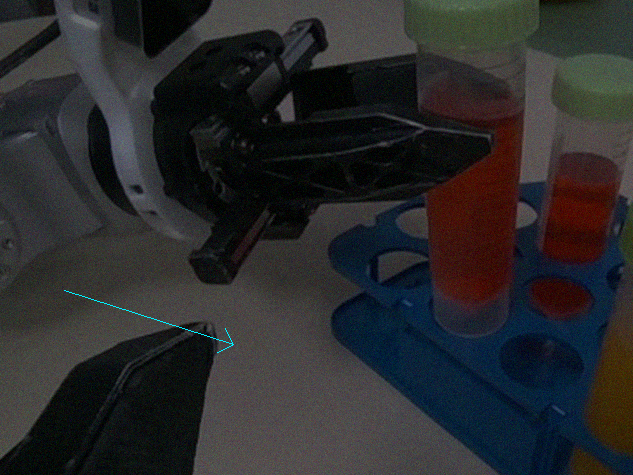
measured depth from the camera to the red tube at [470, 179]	0.20 m.
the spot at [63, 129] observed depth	0.25 m.
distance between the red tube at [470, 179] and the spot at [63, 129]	0.14 m.
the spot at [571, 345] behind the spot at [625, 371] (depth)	0.05 m.
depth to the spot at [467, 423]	0.24 m.
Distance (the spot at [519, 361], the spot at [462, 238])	0.05 m.
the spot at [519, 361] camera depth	0.23 m.
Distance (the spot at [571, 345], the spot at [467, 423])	0.05 m.
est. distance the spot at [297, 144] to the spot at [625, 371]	0.11 m.
